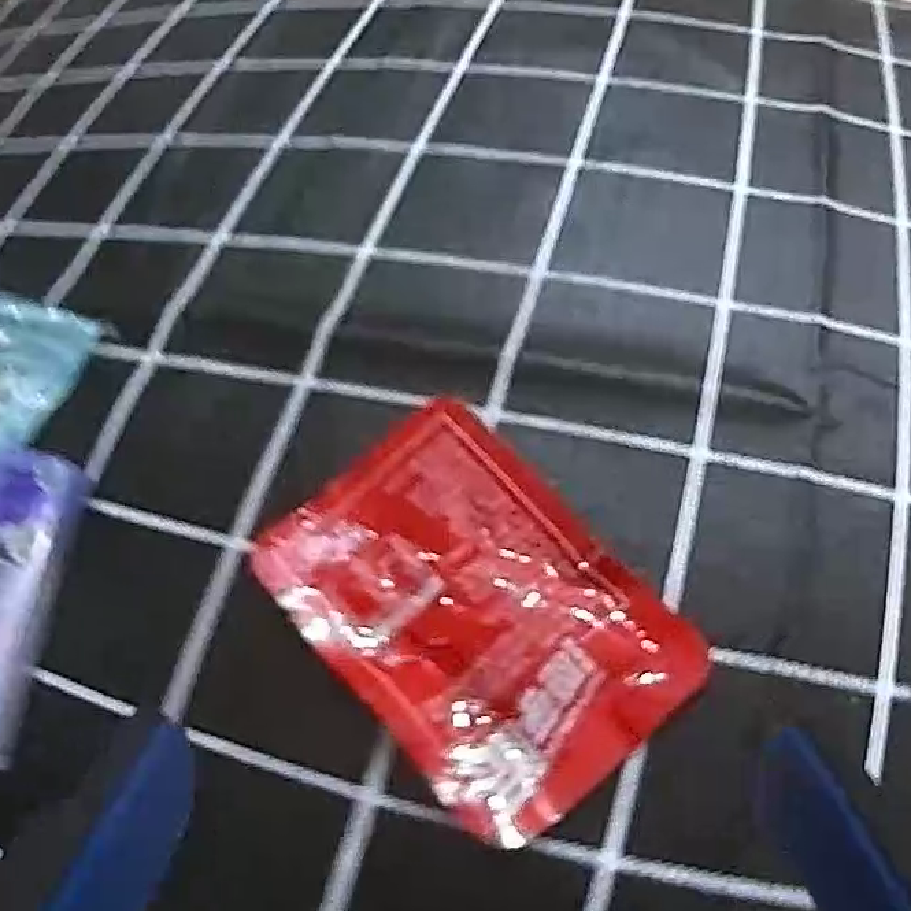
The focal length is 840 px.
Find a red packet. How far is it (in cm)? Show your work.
Pixel: (517, 663)
Endpoints: (372, 709), (582, 525)
Span in pixels = √((582 − 372)² + (709 − 525)²) = 279 px
True span ≈ 5.8 cm
Depth = focal length × true span ÷ span in pixels = 840 × 5.8 ÷ 279 = 17.5 cm
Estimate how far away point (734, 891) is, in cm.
14.5
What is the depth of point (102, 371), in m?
0.221
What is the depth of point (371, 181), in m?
0.241
